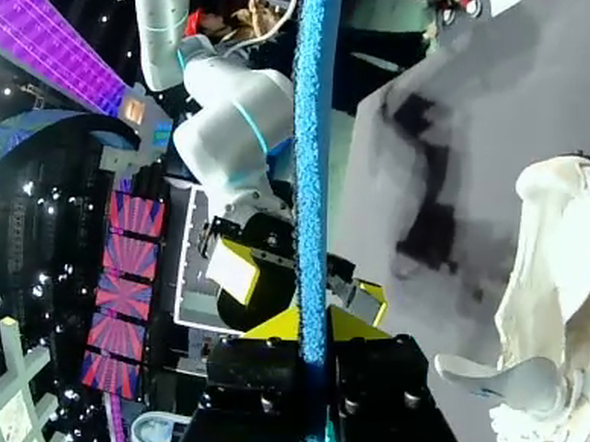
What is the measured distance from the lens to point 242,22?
5.567 ft

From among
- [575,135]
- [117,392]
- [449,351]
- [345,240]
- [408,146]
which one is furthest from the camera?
[117,392]

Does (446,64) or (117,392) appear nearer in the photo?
(446,64)

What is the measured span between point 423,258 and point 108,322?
7904 millimetres

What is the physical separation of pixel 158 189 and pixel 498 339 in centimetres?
714.8

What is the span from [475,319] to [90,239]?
7766 millimetres

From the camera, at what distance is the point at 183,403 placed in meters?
6.609

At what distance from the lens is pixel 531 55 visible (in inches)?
10.87

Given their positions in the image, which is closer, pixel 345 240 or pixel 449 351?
pixel 449 351

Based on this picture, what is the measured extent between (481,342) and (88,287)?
7.951m

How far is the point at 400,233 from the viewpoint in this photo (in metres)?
0.570

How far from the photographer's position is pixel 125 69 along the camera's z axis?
5.940 metres

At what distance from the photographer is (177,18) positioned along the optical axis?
0.411m

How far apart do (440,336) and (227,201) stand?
1.108ft

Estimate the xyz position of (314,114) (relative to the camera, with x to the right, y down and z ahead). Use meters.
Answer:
(0.004, -0.024, 0.071)

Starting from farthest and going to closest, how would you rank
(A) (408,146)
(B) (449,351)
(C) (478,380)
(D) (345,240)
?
(D) (345,240) > (A) (408,146) > (B) (449,351) > (C) (478,380)

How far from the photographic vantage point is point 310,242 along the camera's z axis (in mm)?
79

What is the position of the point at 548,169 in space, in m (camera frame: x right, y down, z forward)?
(0.165, -0.030, 0.161)

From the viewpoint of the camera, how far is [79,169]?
5714 millimetres

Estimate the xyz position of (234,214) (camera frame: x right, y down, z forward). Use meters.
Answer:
(-0.065, -0.006, 0.345)

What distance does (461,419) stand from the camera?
0.308 metres

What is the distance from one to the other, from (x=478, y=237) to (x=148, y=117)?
728.1 cm

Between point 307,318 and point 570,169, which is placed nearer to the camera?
point 307,318
